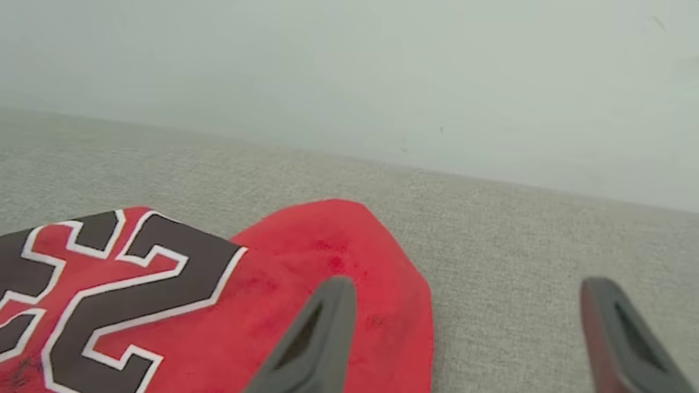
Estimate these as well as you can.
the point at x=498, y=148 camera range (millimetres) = 571
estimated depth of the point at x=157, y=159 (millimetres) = 436
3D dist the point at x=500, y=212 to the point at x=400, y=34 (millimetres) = 251
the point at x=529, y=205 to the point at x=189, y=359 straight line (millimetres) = 249
